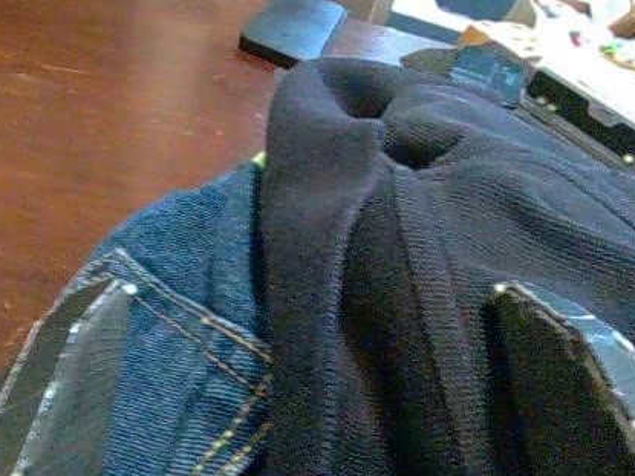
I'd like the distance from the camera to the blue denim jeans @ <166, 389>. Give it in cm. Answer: about 12.2 cm
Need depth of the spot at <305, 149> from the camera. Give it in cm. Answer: about 14.7 cm
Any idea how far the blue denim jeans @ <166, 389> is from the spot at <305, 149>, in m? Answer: about 0.062 m
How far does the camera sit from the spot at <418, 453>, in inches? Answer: about 4.0 in
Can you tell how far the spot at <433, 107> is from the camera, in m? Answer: about 0.187 m
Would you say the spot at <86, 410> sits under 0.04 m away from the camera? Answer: no
